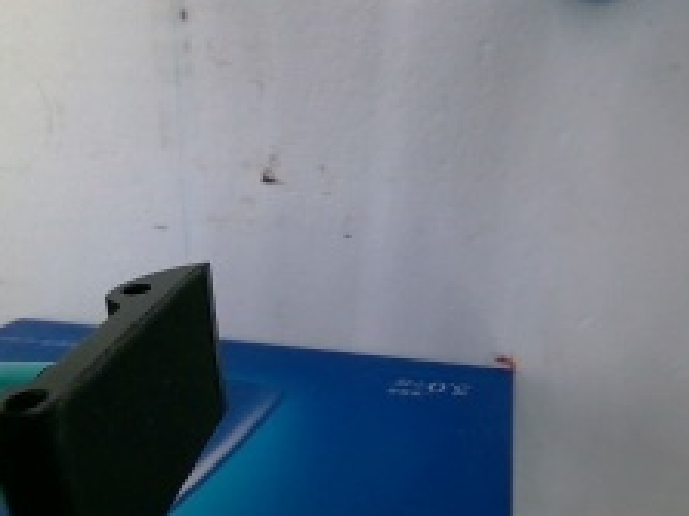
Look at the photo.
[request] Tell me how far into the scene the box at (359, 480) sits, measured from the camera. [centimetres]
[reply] 21.8
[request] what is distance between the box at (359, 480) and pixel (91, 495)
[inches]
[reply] 6.0
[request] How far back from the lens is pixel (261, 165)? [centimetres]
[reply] 30.6
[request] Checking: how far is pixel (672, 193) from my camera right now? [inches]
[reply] 10.5
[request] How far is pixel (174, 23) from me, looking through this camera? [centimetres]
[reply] 30.0
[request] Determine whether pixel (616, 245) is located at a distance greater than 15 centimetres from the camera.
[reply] Yep.
